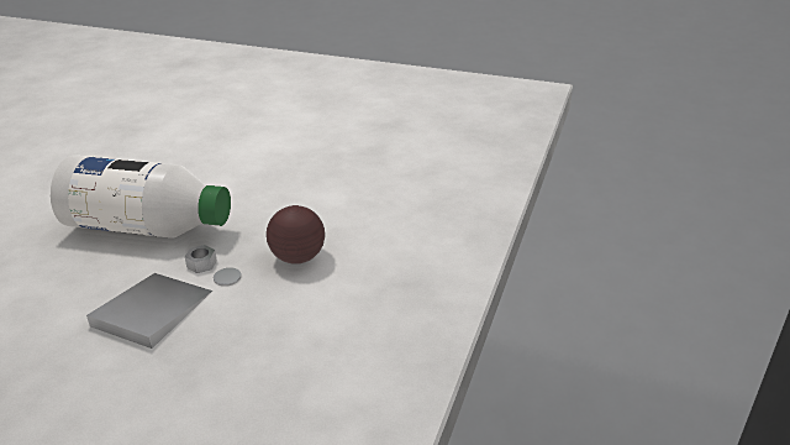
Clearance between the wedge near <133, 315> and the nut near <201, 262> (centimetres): 1.2 cm
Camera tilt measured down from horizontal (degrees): 33 degrees
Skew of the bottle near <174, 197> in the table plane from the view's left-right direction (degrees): 11 degrees
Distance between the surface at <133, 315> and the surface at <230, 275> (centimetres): 7.3 cm
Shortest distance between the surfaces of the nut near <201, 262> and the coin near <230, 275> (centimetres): 0.6 cm
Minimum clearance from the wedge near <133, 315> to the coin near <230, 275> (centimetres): 0.7 cm
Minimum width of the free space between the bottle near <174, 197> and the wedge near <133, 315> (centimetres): 3.2 cm
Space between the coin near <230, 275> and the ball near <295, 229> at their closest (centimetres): 2.7 cm
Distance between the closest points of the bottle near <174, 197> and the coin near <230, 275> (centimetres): 3.7 cm
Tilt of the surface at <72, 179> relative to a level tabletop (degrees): 39 degrees
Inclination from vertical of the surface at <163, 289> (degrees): 81 degrees
